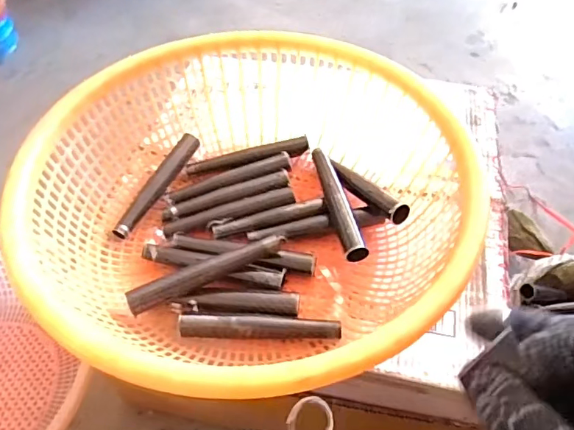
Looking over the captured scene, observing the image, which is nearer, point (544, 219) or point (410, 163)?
point (410, 163)

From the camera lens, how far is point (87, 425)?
0.685 meters

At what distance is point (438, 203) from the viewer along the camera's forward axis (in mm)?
461

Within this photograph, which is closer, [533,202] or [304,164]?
[304,164]

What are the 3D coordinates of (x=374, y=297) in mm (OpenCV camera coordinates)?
(86, 81, 480)

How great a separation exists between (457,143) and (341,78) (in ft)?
0.558

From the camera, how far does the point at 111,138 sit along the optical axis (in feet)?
1.730

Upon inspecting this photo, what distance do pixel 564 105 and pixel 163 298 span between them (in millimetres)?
1004

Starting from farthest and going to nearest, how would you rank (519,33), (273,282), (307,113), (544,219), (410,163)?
(519,33), (544,219), (307,113), (410,163), (273,282)

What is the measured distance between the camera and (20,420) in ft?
2.293

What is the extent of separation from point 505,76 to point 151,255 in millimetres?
987

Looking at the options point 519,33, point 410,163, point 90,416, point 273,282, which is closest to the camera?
point 273,282

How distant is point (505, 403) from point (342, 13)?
1.228 meters

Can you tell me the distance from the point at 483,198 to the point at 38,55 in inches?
48.80

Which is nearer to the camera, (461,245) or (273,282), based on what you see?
(461,245)

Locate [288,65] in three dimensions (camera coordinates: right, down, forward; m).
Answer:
(0.002, -0.174, 0.564)

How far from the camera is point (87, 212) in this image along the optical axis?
0.494 metres

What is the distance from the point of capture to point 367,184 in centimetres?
50.0

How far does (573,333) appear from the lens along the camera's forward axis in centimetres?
20.4

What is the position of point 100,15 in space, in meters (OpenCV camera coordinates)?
(-0.535, -0.573, 1.381)

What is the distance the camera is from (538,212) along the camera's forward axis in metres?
0.908

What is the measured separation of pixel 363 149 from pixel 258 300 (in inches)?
8.87

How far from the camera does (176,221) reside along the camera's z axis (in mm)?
518
